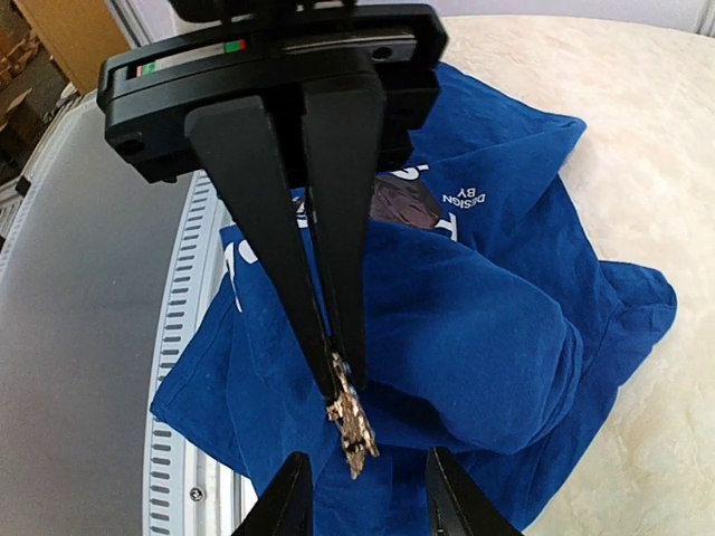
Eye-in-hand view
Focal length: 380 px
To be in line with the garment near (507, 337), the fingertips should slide 2.1 inches to the right.
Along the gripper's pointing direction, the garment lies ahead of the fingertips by 1.8 inches.
